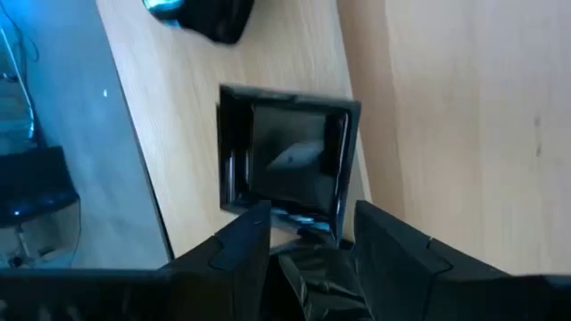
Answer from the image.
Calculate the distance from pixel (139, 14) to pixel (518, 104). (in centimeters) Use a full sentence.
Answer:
Measured point to point, pixel (139, 14) and pixel (518, 104) are 26.3 centimeters apart.
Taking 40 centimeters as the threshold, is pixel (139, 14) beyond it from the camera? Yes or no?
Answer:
no
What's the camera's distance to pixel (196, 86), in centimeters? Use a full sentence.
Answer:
Measured from the camera, pixel (196, 86) is 21.1 centimeters away.
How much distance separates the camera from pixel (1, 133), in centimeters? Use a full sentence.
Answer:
Measured from the camera, pixel (1, 133) is 151.4 centimeters away.
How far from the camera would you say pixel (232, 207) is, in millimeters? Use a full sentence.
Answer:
In this image, the depth of pixel (232, 207) is roughly 179 millimeters.
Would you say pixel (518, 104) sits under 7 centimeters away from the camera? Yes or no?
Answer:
no
